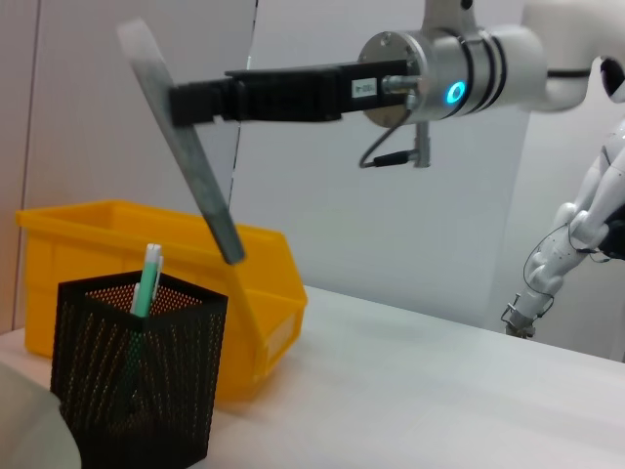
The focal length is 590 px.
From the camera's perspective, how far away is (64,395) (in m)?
0.349

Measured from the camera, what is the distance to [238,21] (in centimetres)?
81.7

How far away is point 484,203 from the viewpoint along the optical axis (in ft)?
2.627

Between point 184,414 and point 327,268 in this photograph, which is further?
point 327,268

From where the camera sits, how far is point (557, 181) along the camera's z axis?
2244mm

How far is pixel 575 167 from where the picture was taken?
7.276 ft

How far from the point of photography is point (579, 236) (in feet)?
5.893

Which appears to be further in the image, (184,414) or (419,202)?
(419,202)

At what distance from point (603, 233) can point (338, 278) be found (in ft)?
3.994

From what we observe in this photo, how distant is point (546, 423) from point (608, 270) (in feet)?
5.604

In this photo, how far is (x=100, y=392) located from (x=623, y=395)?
0.533 m

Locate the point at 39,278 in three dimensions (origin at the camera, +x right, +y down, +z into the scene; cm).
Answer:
(-21.3, 3.4, 48.0)

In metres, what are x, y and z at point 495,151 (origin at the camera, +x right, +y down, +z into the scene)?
(0.250, -0.112, 0.790)

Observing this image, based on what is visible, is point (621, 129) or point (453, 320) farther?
point (621, 129)

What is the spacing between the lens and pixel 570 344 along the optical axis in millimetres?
2151

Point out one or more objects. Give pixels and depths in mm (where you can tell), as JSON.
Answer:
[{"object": "holder", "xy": [138, 375], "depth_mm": 321}, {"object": "knife", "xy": [190, 161]}]

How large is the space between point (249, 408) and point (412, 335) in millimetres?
296

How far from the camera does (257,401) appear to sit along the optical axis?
481mm
